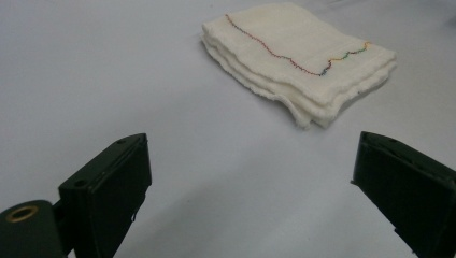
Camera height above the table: 0.138 metres.
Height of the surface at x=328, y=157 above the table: 0.000 metres.
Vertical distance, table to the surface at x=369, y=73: 0.015 metres.
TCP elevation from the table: 0.045 metres.
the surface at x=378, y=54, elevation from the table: 0.018 metres.
